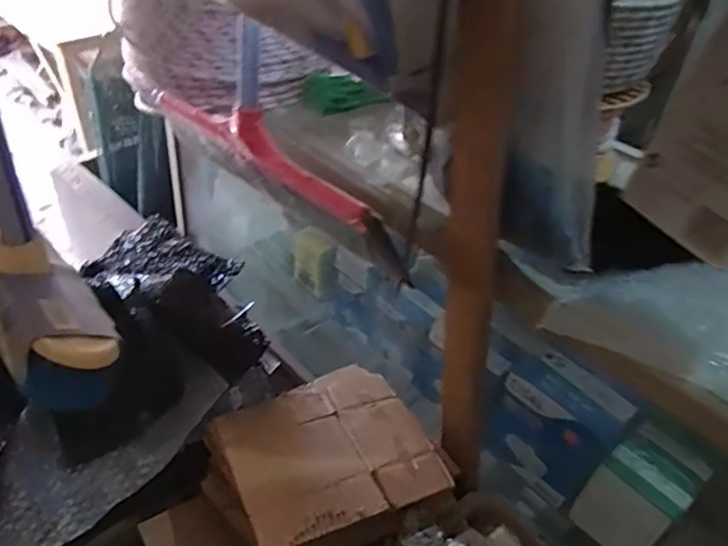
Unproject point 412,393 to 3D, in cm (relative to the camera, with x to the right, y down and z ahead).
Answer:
(7.0, 17.5, 83.5)

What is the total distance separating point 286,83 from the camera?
2.478 feet

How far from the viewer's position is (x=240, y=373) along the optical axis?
59.5cm

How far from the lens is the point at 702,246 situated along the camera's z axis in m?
0.367

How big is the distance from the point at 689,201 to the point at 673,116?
5.4 cm

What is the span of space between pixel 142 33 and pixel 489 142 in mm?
475

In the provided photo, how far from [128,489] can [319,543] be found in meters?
0.196

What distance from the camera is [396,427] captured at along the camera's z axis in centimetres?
61.5

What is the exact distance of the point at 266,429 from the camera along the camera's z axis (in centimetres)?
58.4

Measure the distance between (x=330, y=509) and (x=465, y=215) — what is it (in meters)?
0.297

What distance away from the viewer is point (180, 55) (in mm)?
700

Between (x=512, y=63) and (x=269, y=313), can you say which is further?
(x=269, y=313)

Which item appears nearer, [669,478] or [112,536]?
[669,478]

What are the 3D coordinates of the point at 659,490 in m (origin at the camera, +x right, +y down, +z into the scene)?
(0.263, 0.194, 0.534)

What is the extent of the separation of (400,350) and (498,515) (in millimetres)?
207

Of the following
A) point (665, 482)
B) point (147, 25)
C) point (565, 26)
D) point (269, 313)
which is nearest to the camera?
point (565, 26)

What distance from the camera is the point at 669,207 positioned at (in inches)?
15.03

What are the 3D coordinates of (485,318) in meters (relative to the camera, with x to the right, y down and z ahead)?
(0.112, 0.042, 0.542)

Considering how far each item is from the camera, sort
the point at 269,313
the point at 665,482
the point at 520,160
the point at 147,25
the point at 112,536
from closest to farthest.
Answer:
1. the point at 520,160
2. the point at 665,482
3. the point at 112,536
4. the point at 147,25
5. the point at 269,313

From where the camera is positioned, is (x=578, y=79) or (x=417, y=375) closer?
(x=578, y=79)

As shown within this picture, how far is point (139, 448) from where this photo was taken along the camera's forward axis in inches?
22.60

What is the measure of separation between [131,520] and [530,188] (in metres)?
0.542

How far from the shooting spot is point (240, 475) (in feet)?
1.773
